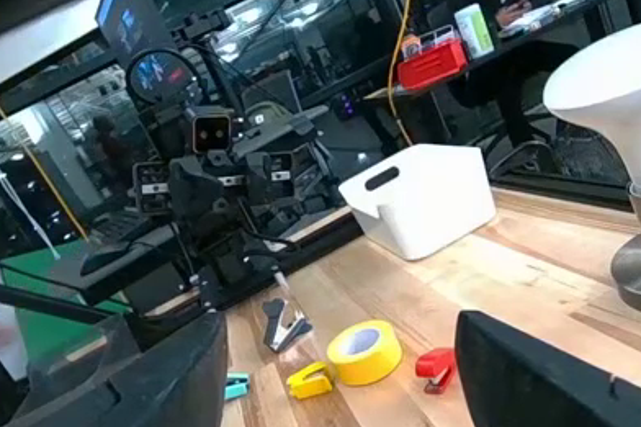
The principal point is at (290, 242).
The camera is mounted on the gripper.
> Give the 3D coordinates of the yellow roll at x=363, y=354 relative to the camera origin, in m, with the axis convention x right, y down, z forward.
(0.053, 0.094, 0.435)
